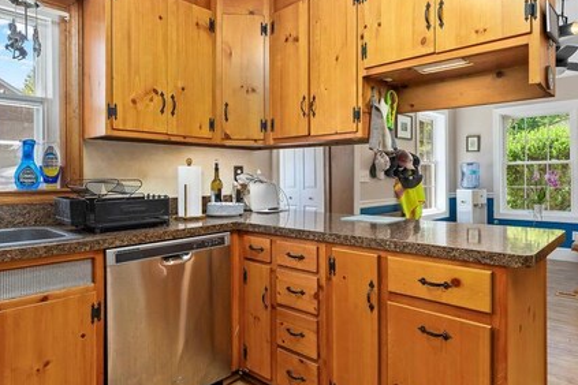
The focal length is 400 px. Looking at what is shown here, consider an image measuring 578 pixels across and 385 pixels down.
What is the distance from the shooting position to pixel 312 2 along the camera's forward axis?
2432 mm

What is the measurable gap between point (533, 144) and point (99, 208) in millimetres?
5862

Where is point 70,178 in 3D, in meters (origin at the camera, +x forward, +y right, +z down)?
(2.41, -1.21, -0.08)

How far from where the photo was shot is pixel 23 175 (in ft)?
7.33

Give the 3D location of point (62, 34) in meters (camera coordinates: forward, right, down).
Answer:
(2.45, -1.29, -0.91)

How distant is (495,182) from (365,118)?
15.2 ft

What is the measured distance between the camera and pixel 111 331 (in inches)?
73.7

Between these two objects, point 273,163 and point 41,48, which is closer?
point 41,48

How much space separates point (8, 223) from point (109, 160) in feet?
1.95

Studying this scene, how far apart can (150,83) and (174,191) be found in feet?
2.39

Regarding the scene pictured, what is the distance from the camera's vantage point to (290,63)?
2.60m

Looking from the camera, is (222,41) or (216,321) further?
(222,41)

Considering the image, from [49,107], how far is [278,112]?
1.30 metres

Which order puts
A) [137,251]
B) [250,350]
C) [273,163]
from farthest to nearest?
[273,163], [250,350], [137,251]

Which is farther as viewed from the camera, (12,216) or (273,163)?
(273,163)

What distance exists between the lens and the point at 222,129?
8.78ft

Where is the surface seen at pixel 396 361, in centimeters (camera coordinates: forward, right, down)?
(158, 44, 68)

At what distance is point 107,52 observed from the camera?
2.24 meters

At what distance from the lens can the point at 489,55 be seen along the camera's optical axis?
68.9 inches

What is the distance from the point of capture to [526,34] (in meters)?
1.54

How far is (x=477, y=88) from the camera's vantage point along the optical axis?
2.07 metres

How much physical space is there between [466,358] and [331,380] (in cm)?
73

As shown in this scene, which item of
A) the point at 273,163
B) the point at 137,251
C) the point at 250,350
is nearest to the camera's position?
the point at 137,251
